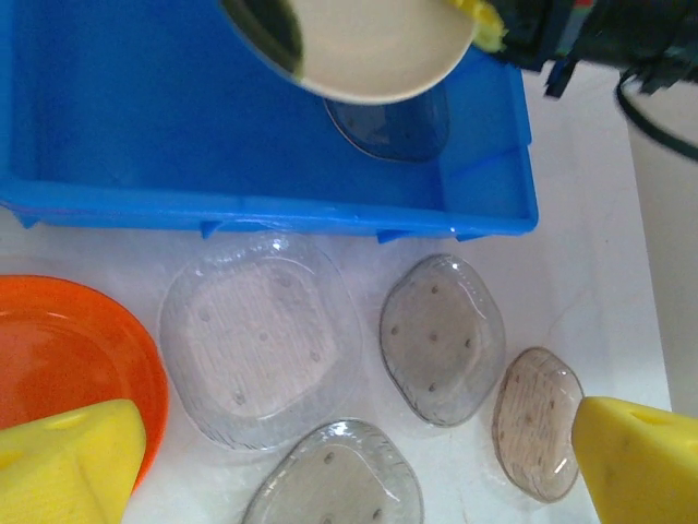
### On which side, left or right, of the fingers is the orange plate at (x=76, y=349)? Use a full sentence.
To grasp the orange plate at (x=76, y=349), the jaws have to slide left.

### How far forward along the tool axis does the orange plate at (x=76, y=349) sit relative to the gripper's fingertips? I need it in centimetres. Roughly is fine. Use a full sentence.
In the pointing direction, the distance still to close between the jaws and the orange plate at (x=76, y=349) is 13 cm.

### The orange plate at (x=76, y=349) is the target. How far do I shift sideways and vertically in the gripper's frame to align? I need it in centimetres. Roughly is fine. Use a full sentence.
To center the orange plate at (x=76, y=349) on the tool axis, the gripper moves 16 cm to the left and 8 cm down.

